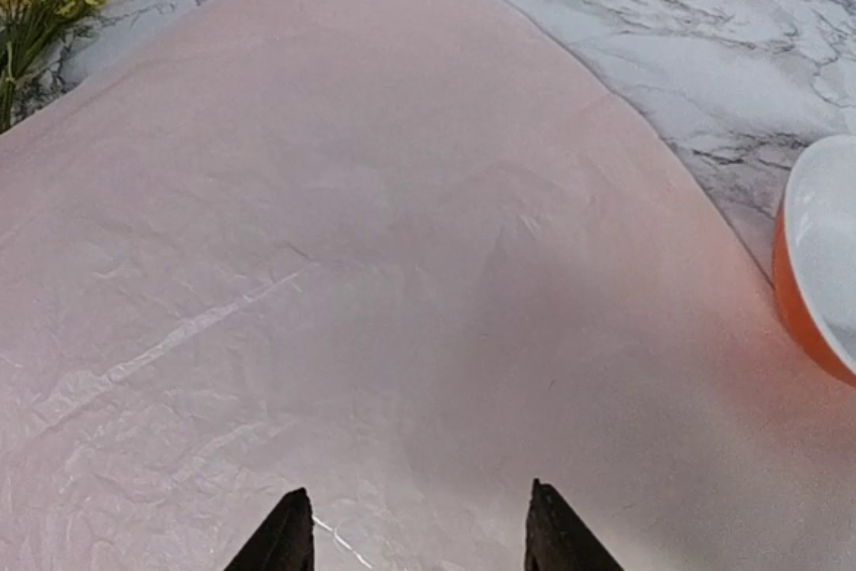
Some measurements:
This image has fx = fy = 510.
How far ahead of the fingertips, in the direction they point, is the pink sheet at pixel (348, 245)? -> 157 millimetres
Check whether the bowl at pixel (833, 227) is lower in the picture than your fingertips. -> no
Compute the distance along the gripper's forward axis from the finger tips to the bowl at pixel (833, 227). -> 108 millimetres
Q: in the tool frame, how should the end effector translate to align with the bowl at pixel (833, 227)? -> right: 199 millimetres, up: 22 millimetres
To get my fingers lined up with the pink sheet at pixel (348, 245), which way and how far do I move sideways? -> left: 31 millimetres
